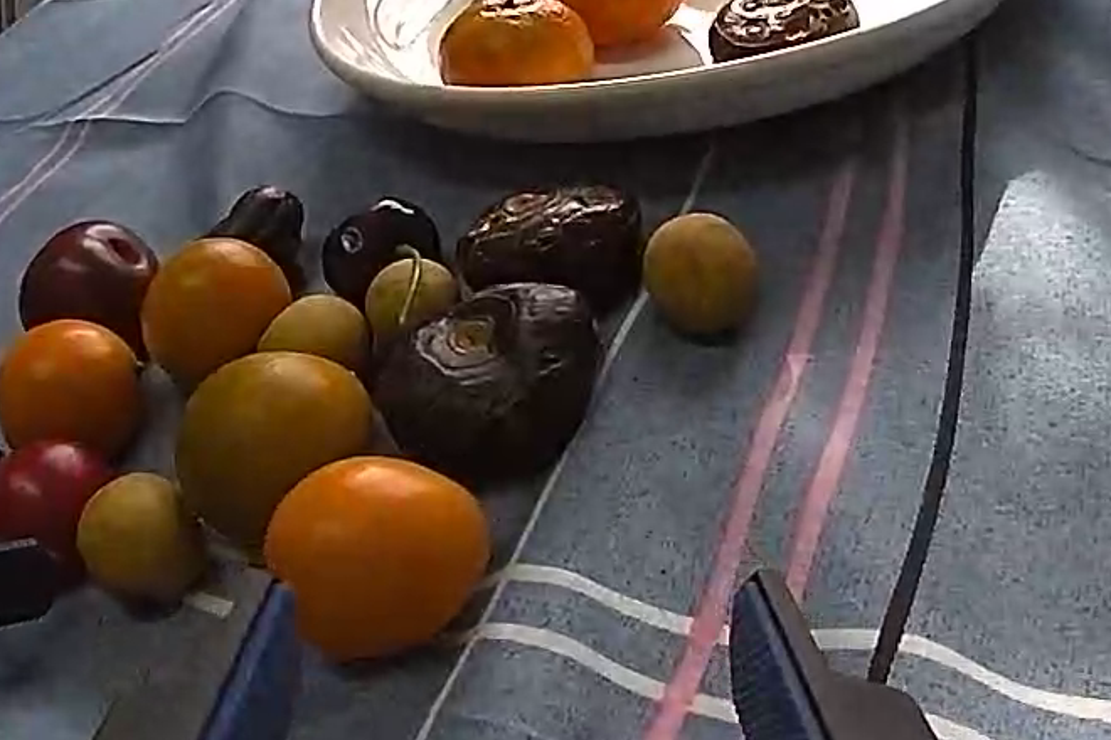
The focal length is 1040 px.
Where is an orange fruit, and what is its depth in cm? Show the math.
Position in the image: (376, 554)
Edges: (333, 463), (429, 642)
Span in pixels = sqrt((429 - 333)^2 + (642 - 463)^2) = 203 px
Real span ≈ 3.5 cm
Depth = focal length * real span / span in pixels = 1040 * 3.5 / 203 = 17.9 cm
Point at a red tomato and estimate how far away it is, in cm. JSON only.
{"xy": [44, 490], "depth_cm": 20.8}
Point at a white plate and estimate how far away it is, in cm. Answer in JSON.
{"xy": [682, 106], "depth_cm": 24.9}
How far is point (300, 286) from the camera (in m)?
0.277
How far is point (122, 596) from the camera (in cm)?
20.2
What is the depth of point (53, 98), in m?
0.459
